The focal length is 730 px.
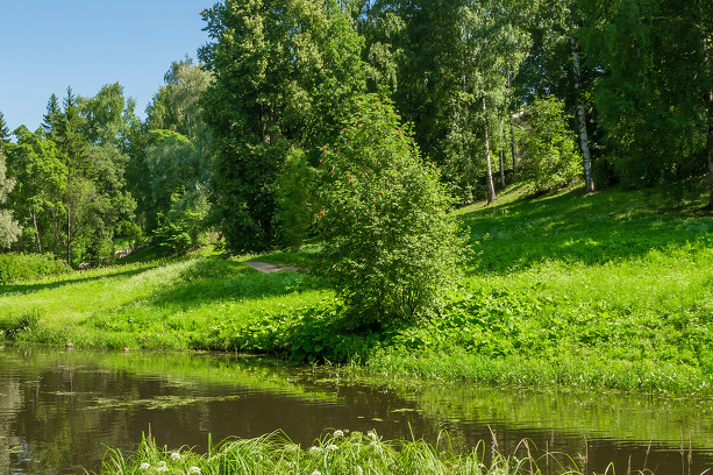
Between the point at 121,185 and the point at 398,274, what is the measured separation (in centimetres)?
5497

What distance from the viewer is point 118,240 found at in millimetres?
69427

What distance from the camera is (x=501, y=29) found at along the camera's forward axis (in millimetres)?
36872

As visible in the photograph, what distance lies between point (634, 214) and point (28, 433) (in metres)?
24.3

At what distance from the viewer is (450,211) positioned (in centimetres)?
2153

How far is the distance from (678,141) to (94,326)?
854 inches

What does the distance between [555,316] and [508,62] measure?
74.9 ft

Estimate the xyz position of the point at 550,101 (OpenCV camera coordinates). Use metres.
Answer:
(9.42, -6.71, 38.18)

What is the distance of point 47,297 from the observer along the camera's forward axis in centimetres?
3187

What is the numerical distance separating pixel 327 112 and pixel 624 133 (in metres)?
14.1

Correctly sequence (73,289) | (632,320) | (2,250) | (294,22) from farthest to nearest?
(2,250) > (294,22) > (73,289) > (632,320)

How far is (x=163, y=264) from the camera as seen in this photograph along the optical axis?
4193 cm

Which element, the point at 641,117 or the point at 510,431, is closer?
the point at 510,431

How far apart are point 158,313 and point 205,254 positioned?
66.7 ft

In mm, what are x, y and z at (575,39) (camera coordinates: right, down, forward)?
(9896, -9165, 35852)

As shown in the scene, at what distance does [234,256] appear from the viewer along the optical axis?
3748 cm

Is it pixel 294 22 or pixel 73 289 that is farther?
pixel 294 22

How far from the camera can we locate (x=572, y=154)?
38.8 metres

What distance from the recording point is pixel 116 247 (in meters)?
63.9

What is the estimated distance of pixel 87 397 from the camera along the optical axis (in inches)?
595

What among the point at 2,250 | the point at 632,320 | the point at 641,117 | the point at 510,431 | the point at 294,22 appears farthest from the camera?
the point at 2,250

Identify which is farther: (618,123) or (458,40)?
(458,40)

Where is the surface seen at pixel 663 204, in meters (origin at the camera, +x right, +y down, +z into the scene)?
(11.78, -1.26, 30.56)
